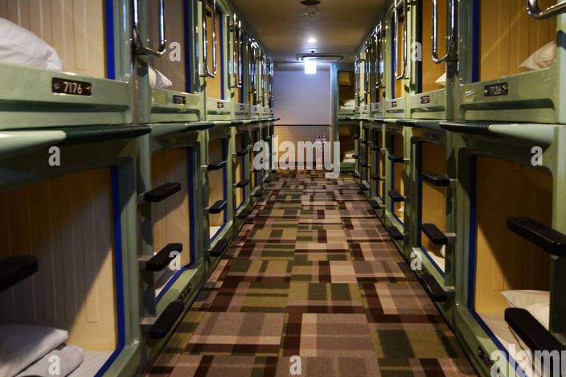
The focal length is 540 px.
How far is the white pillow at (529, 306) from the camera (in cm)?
238.5
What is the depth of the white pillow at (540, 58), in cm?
188.9
